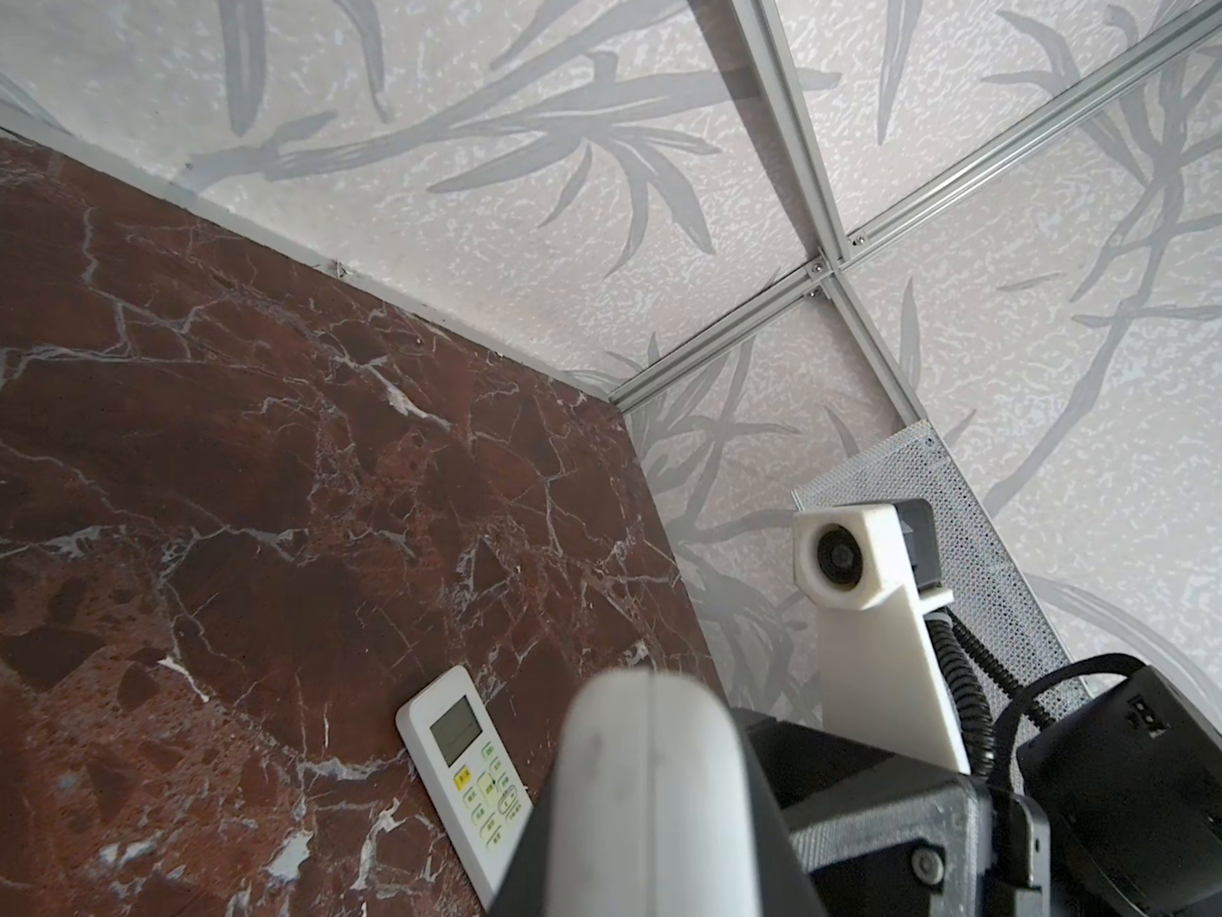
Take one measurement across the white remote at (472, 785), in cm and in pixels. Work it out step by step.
Actual size ≈ 5.4 cm
Edge pixels: (434, 804), (513, 766)
Size in the image = √((513 - 434)² + (804 - 766)²) = 88 px
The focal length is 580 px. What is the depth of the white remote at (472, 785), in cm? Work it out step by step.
Depth = focal length × actual size / size in the image = 580 × 5.4 / 88 = 35.6 cm
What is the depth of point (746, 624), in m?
0.81
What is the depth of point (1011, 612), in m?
0.66
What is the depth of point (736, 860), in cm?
6.0
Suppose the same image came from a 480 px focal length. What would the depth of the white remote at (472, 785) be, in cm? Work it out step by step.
Depth = focal length × actual size / size in the image = 480 × 5.4 / 88 = 29.5 cm
